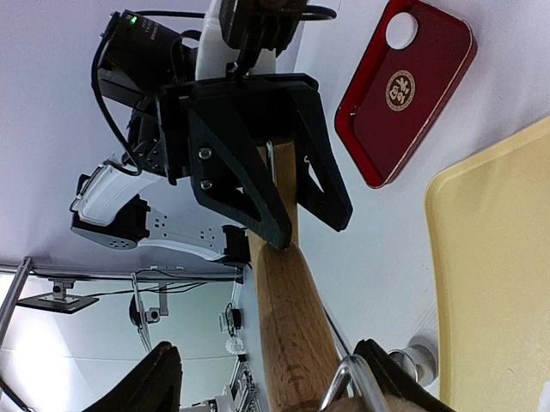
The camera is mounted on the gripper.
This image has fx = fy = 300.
I want to know the distance between the gripper fingertips and the yellow board @ (x=487, y=203). Give it in inches. No need to be exact.
Roughly 10 in

